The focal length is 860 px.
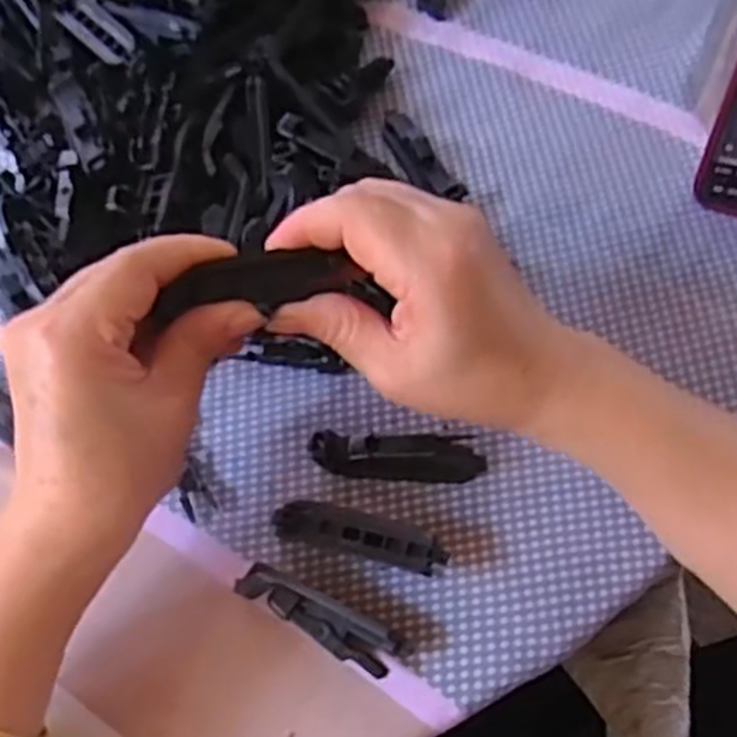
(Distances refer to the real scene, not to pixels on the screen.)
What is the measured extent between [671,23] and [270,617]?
0.371 meters

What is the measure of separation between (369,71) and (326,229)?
0.208 metres

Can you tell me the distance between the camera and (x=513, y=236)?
0.431 m

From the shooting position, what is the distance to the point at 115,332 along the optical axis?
11.06 inches

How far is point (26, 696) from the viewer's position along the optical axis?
0.291m

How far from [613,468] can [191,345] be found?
164 millimetres

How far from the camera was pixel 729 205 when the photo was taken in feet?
1.417

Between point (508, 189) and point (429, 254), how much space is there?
0.170 meters

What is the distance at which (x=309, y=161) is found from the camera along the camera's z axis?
1.407ft

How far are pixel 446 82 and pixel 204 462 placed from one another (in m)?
0.247

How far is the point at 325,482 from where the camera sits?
1.232ft

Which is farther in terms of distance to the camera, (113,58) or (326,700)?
(113,58)

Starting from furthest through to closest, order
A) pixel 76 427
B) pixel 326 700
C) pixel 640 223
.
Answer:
1. pixel 640 223
2. pixel 326 700
3. pixel 76 427

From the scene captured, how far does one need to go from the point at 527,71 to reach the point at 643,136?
73 millimetres

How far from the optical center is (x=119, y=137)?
0.412m

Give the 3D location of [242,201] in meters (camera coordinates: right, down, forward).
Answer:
(-0.059, -0.076, 0.418)

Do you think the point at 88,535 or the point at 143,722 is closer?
the point at 88,535

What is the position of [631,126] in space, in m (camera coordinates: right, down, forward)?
(0.135, -0.121, 0.462)

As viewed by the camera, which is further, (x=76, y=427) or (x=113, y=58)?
(x=113, y=58)

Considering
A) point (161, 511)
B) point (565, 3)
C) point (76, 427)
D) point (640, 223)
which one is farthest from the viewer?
point (565, 3)

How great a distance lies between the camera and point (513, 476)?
37.6 cm

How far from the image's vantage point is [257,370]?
0.402 meters

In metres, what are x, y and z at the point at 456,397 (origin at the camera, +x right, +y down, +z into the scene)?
(0.032, 0.012, 0.311)
